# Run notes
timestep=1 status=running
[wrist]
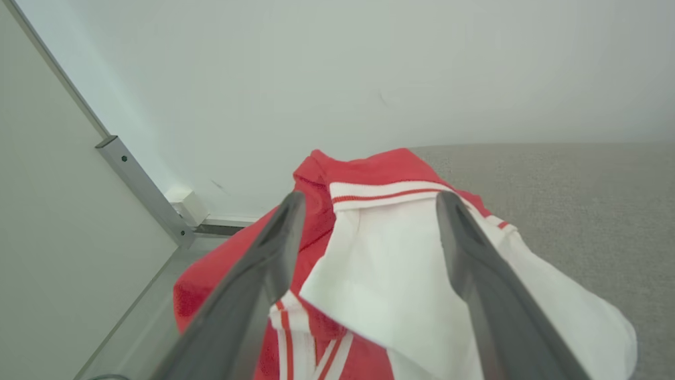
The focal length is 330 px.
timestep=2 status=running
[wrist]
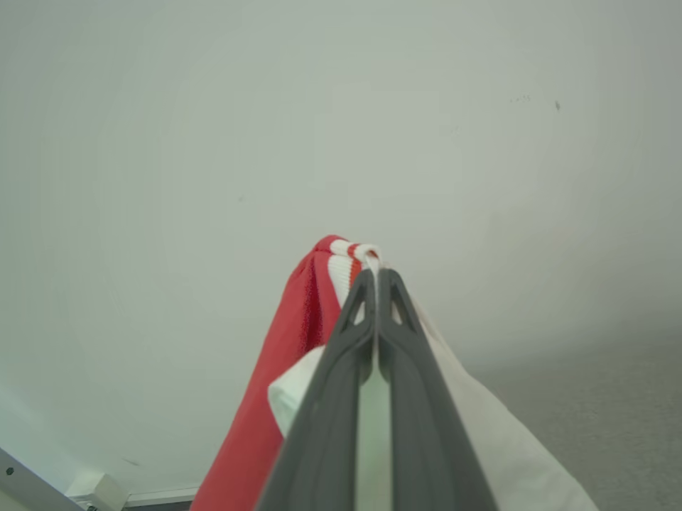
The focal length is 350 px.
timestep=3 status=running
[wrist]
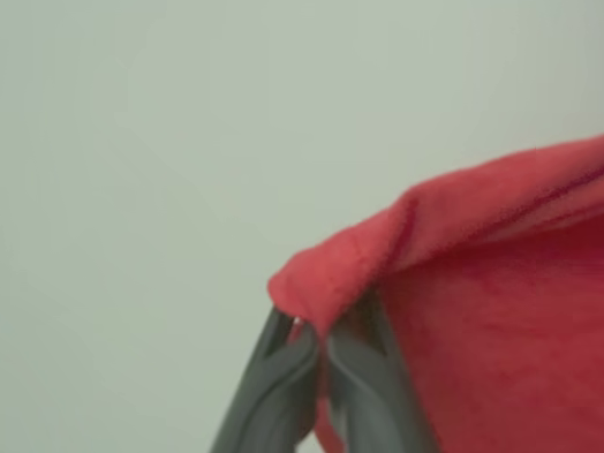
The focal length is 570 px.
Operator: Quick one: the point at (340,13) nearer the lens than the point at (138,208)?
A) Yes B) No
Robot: B
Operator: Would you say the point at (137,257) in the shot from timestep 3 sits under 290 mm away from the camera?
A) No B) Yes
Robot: A
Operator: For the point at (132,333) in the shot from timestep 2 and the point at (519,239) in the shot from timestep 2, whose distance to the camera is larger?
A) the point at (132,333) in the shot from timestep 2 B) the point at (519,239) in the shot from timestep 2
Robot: A
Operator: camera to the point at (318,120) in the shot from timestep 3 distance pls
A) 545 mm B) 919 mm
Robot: A
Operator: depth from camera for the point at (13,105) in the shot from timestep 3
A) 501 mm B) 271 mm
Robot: A
